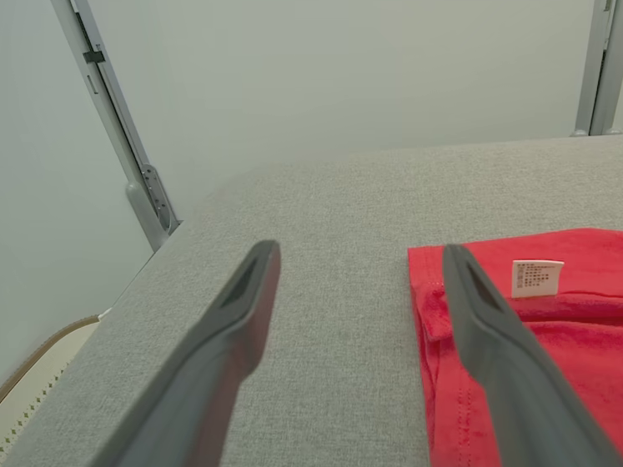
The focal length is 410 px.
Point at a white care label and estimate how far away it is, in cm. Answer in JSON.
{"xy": [535, 273], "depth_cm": 22.9}
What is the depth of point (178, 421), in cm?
6.2
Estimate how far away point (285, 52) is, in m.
0.808
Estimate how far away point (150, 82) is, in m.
0.859
